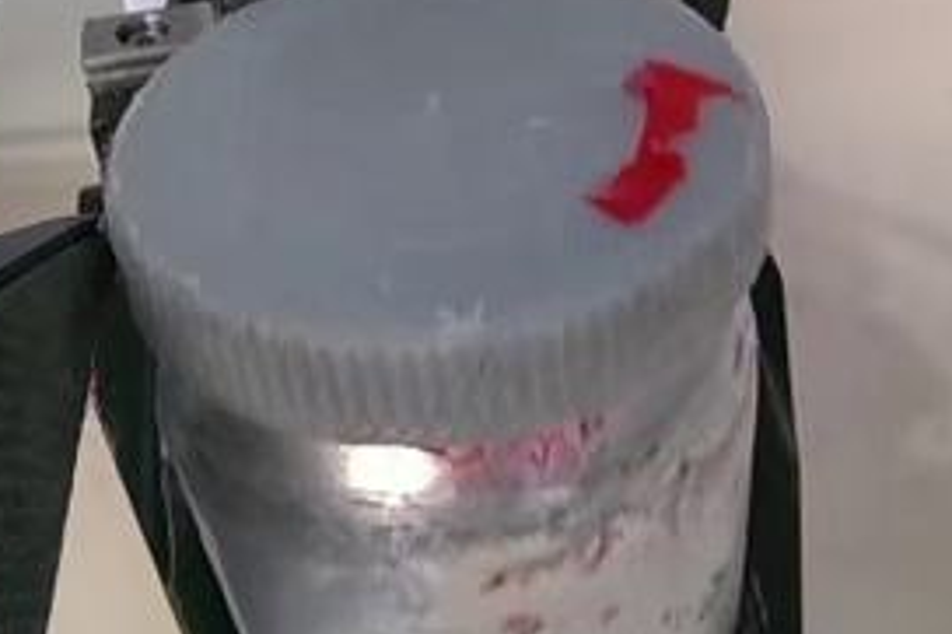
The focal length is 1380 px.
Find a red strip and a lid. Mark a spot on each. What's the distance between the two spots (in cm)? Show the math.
Red strip: pixel (673, 92), depth ≈ 9.5 cm
Lid: pixel (442, 197), depth ≈ 8.8 cm
Gap in the image plane ≈ 1.7 cm
Depth gap = 9.5 - 8.8 = 0.7 cm
Distance = √(gap in the image plane² + depth gap²) = √(1.7² + 0.7²) = 1.8 cm
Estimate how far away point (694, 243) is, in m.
0.083
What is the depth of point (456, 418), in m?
0.080
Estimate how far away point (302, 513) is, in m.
0.088
